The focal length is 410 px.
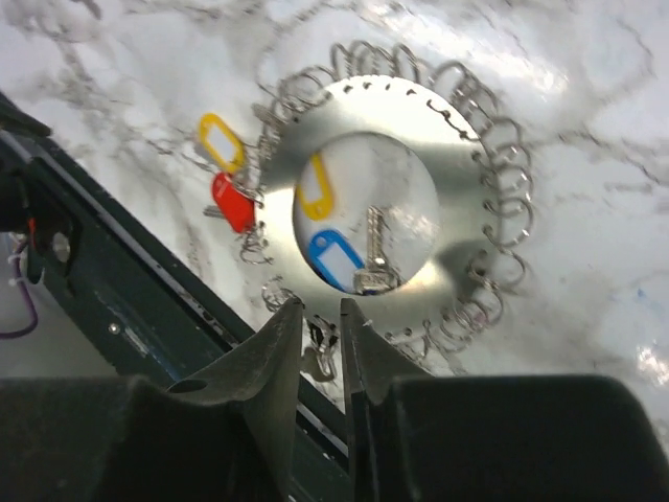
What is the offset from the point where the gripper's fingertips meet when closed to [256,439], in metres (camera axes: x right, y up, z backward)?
(-0.006, -0.008, 0.088)

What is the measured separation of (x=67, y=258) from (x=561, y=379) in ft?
1.532

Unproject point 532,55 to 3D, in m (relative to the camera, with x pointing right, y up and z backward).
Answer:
(0.082, 0.082, -0.170)

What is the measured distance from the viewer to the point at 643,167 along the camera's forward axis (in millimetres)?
157

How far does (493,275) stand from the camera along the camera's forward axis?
0.194 meters

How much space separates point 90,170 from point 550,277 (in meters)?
0.378

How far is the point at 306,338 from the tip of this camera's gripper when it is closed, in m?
0.116

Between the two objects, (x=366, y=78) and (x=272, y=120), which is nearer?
(x=366, y=78)

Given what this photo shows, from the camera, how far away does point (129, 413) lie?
3.2cm

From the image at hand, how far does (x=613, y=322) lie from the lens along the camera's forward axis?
0.561 feet

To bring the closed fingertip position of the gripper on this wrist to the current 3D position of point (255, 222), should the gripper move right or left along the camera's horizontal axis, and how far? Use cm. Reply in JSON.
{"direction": "left", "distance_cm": 4.7}

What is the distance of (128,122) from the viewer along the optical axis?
0.325m

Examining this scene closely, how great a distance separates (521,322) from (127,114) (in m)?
0.320

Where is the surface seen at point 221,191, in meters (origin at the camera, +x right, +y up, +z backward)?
(-0.079, 0.042, -0.279)

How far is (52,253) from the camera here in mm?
420

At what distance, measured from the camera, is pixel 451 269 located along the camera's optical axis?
204 millimetres

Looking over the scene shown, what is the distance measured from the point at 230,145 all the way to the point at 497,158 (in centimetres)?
16.8

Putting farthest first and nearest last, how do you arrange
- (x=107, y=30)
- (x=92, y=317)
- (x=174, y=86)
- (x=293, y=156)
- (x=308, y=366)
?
1. (x=92, y=317)
2. (x=107, y=30)
3. (x=174, y=86)
4. (x=308, y=366)
5. (x=293, y=156)

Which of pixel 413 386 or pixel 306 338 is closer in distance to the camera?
pixel 413 386

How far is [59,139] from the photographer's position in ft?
1.271

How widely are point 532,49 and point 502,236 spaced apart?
80mm

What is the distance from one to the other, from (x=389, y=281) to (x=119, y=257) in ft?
0.874

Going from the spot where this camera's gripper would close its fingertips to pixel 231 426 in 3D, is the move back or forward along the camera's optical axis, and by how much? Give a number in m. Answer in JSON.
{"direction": "back", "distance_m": 0.101}

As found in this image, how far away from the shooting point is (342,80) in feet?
0.715

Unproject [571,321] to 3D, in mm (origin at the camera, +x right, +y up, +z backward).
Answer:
(103, -30, -179)

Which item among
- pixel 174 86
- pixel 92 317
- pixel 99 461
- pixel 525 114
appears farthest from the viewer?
pixel 92 317

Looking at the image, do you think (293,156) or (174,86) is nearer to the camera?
(293,156)
